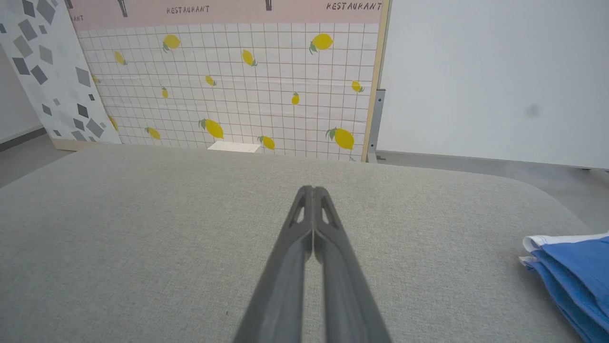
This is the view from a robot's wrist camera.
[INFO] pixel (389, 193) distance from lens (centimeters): 39
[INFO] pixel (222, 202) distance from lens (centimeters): 36
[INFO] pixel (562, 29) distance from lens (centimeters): 76
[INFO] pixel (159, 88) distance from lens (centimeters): 102
